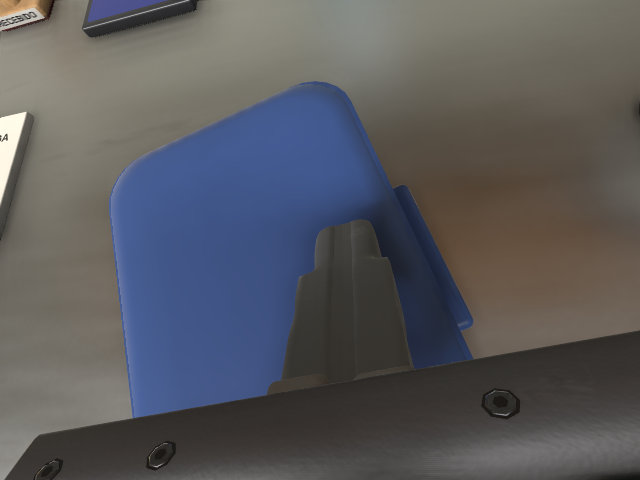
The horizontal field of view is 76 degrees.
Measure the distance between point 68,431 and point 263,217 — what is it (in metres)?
0.114

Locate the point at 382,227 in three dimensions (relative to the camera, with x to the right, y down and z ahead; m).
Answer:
(0.025, -0.005, 0.162)

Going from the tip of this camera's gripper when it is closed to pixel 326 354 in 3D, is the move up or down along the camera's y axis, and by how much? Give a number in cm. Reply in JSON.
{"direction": "down", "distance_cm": 2.3}

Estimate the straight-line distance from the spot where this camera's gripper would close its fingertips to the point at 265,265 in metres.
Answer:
0.038

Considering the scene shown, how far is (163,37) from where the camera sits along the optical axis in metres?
0.354

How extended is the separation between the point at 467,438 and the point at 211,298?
134mm

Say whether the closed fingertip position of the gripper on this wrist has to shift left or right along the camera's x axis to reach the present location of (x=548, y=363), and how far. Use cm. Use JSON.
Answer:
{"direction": "right", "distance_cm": 2.1}

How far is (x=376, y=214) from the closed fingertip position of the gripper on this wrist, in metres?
0.021

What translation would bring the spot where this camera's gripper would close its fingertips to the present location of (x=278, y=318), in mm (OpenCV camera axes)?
(-27, 28, 7)

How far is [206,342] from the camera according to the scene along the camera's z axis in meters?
0.164

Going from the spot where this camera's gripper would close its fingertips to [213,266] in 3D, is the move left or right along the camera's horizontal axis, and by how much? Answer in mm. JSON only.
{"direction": "left", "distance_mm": 56}

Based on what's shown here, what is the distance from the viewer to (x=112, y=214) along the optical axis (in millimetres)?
203

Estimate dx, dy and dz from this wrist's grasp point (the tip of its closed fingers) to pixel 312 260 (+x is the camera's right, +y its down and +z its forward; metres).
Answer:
(-0.014, 0.006, 0.012)

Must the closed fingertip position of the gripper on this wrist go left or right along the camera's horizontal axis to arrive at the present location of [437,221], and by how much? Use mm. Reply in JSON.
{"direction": "right", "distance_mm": 56}

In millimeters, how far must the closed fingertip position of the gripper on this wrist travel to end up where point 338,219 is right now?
19

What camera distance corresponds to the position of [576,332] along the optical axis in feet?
0.651

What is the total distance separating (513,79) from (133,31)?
1.047 feet

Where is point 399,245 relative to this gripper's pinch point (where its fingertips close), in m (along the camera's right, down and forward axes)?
(0.020, 0.000, 0.007)

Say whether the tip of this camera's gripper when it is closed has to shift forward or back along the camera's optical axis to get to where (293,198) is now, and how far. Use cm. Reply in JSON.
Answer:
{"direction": "forward", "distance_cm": 2.5}

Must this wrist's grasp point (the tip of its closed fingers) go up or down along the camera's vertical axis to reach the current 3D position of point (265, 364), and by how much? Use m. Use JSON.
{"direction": "down", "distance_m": 0.044}
